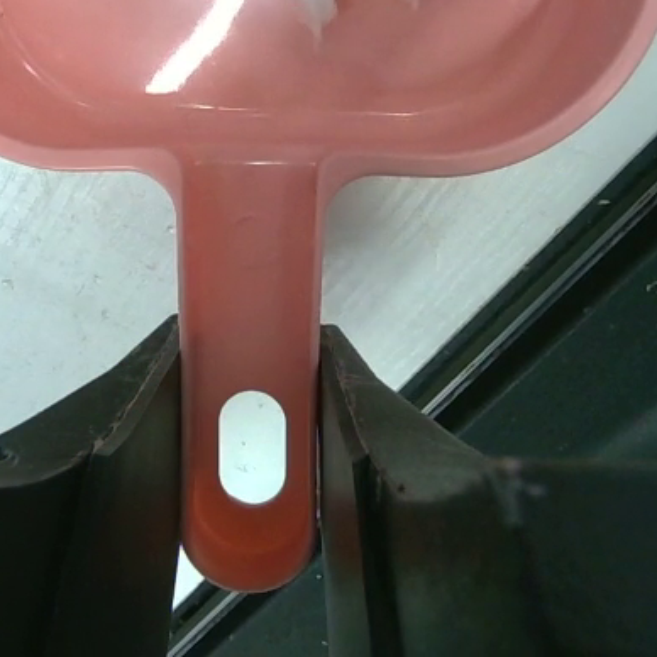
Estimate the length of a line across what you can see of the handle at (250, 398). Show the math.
Physical size ≈ 7.5 cm
Endpoints: (250, 163), (250, 590)
Size in pixels = 590 − 163 = 427 px
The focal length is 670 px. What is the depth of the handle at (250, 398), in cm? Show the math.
Distance from the camera = focal length × physical size / size in pixels = 670 × 7.5 / 427 = 11.8 cm
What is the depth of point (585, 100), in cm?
10.9
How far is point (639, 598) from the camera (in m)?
0.030
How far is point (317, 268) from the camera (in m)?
0.119
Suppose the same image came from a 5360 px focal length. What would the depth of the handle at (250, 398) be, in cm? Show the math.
Distance from the camera = focal length × physical size / size in pixels = 5360 × 7.5 / 427 = 94.1 cm
